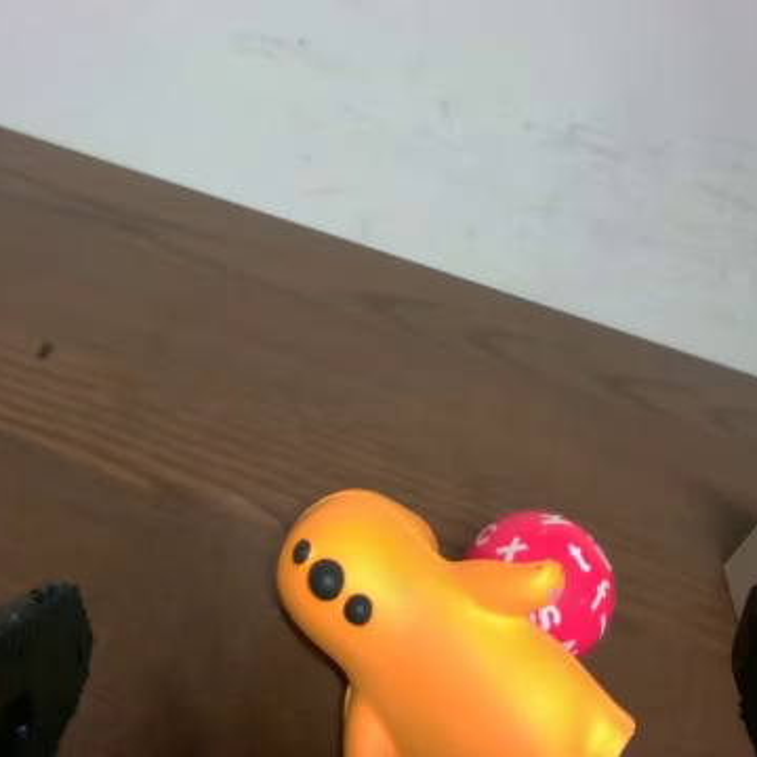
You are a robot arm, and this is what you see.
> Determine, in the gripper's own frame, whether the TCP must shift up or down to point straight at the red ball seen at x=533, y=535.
The gripper should go down.
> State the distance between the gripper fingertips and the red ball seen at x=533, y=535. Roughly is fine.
My estimate: 19 cm.
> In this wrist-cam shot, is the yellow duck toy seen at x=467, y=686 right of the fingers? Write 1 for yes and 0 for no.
1
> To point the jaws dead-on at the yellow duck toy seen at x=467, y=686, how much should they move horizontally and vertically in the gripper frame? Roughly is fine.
Go 2 cm right and 11 cm down.
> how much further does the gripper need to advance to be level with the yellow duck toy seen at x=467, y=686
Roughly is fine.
About 8 cm, forward only.
